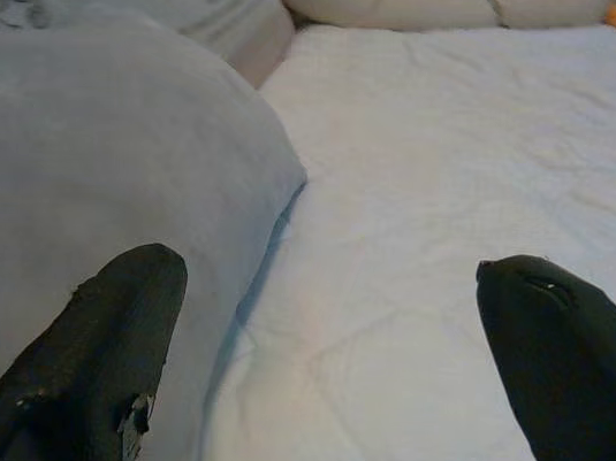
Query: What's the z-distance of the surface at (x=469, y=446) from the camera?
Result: 28.1 centimetres
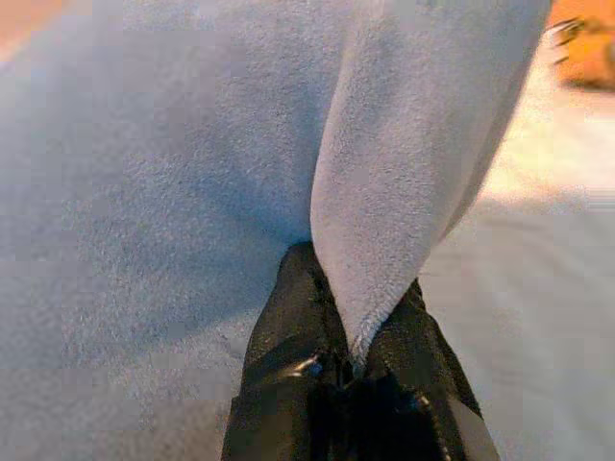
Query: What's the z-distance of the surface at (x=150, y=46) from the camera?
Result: 9.1 centimetres
